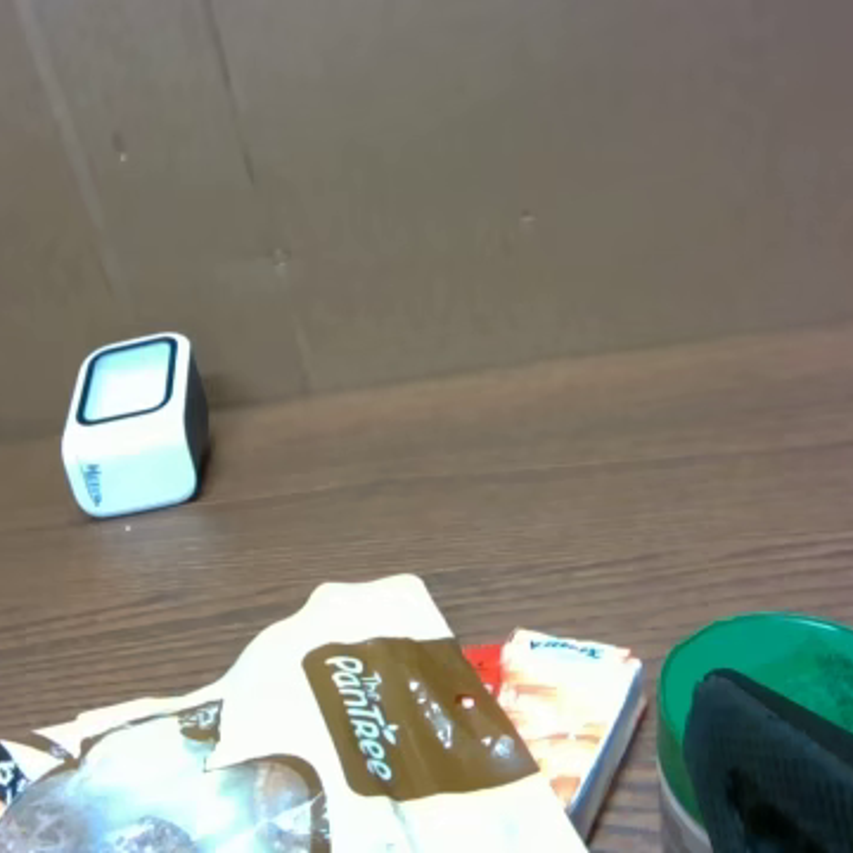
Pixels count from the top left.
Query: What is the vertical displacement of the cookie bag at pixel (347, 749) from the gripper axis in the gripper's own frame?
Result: Estimate: 4.9 inches down.
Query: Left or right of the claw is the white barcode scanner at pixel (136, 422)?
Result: Left, I think.
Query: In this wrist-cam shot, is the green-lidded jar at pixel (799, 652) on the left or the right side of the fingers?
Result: Easy: right.
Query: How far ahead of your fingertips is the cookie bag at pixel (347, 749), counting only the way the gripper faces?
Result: 4.2 inches along the approach axis.
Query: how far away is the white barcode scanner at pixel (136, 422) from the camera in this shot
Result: Depth: 20.2 inches.
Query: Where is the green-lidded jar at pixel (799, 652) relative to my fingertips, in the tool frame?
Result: The fingertips will meet the green-lidded jar at pixel (799, 652) after a gripper-frame move of 4.9 inches right, 2.7 inches down and 3.4 inches forward.
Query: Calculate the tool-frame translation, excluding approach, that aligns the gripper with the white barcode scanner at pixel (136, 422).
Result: It's 5.0 inches left and 5.6 inches down in the gripper's frame.
